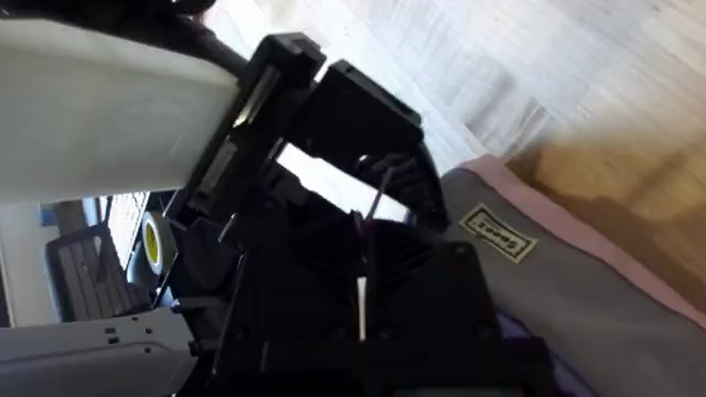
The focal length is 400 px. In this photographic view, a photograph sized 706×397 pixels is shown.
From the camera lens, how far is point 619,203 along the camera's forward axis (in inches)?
9.17

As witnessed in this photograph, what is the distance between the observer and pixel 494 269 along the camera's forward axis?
21.0 centimetres

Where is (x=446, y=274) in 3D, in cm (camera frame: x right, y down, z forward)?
(2.9, 2.6, 13.1)

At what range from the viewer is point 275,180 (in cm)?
19.3

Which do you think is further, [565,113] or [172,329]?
[172,329]

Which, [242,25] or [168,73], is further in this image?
[242,25]

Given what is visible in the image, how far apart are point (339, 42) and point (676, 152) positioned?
0.286m

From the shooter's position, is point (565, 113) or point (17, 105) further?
point (565, 113)

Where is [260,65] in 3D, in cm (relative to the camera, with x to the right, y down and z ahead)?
(-3.8, -5.1, 16.0)

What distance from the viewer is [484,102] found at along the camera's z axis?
0.288 m

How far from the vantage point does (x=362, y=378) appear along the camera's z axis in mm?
95

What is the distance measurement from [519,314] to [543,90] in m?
0.145

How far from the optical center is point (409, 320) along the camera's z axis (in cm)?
11.5

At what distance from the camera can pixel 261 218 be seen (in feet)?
0.610

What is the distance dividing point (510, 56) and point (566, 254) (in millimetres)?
138

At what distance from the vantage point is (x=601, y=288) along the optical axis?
0.198m

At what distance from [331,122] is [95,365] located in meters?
0.299
